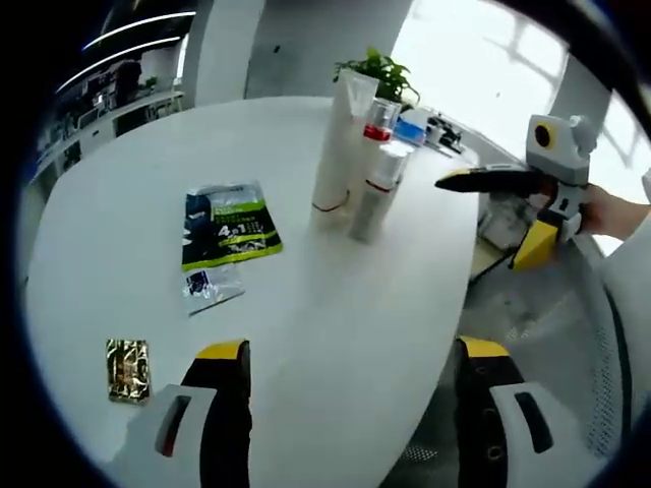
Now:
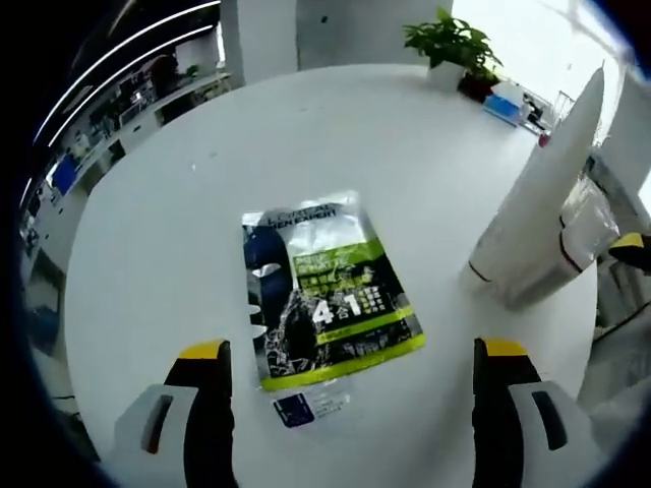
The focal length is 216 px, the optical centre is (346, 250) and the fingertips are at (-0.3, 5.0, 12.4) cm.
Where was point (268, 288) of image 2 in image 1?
[196, 223]
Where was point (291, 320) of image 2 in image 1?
[206, 235]
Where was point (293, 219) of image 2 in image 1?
[217, 191]
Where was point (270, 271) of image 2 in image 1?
[198, 215]
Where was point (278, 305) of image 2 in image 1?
[200, 230]
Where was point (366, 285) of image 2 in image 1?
[252, 220]
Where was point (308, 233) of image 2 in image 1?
[224, 197]
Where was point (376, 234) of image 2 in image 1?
[264, 199]
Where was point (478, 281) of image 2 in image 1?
[321, 214]
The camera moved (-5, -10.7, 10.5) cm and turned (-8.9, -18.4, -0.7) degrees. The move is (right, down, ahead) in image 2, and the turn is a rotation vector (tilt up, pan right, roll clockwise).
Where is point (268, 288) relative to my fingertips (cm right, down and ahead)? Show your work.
Same point in image 1: (196, 223)
Lens distortion: too large to triangulate
Estimated depth ≈ 15.9 cm
Right of the camera ≈ -6.1 cm
Down from the camera ≈ 2.9 cm
Offset = (right, down, depth) - fingertips = (-6.1, 2.9, 15.9) - (-0.3, 5.0, 12.4) = (-5.8, -2.1, 3.5) cm
Between the fingers? no
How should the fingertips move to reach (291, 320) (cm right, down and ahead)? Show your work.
Same point in image 1: (206, 235)
Lens distortion: too large to triangulate
Estimated depth ≈ 14.6 cm
Right of the camera ≈ -4.0 cm
Down from the camera ≈ 5.0 cm
Offset = (right, down, depth) - fingertips = (-4.0, 5.0, 14.6) - (-0.3, 5.0, 12.4) = (-3.7, 0.0, 2.2) cm
Between the fingers? no
